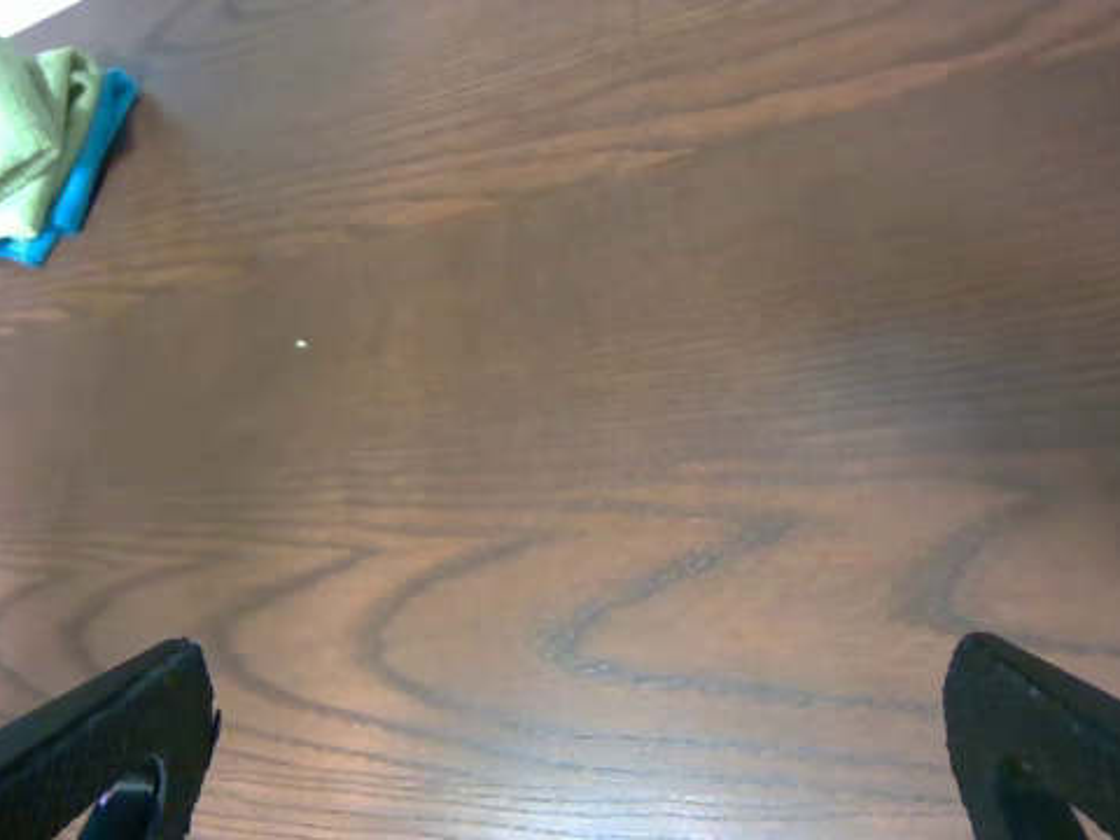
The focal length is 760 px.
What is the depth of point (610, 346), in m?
0.35
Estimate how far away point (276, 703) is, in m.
0.36
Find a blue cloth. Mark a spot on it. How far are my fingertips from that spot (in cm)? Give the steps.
Where the fingertips would meet: at (565, 694), depth ≈ 9.5 cm
Blue cloth: at (26, 253), depth ≈ 55.8 cm
Ahead = object depth - fingertip depth = 55.8 - 9.5 = 46.3 cm
Right of the fingertips ≈ -40.2 cm
Down from the fingertips ≈ -15.7 cm
Total distance = √(ahead² + right² + down²) = √(46.3² + (-40.2)² + (-15.7)²) = 63.3 cm
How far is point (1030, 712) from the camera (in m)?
0.07
